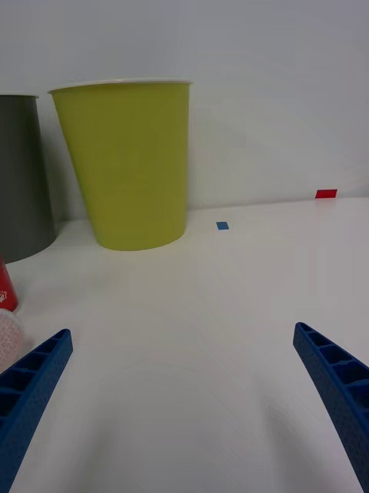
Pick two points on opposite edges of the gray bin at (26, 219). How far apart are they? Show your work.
Actual size ~ 23.1 cm
Opposite edges: (27, 95), (27, 256)
Size in the image = 256 - 95 = 161 px
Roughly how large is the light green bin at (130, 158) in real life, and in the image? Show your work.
Actual size ~ 23.1 cm
Opposite edges: (119, 81), (119, 249)
Size in the image = 249 - 81 = 168 px
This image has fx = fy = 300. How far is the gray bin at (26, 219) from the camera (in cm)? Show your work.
Depth = focal length * actual size / size in the image = 300 * 23.1 / 161 = 43.0 cm
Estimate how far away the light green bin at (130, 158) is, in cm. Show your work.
Depth = focal length * actual size / size in the image = 300 * 23.1 / 168 = 41.2 cm
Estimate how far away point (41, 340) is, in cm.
29.2
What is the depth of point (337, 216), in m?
0.542
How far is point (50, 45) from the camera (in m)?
0.483
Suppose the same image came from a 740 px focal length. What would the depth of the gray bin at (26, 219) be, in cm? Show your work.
Depth = focal length * actual size / size in the image = 740 * 23.1 / 161 = 106.2 cm
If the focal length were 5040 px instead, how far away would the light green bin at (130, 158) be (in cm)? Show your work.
Depth = focal length * actual size / size in the image = 5040 * 23.1 / 168 = 693.0 cm
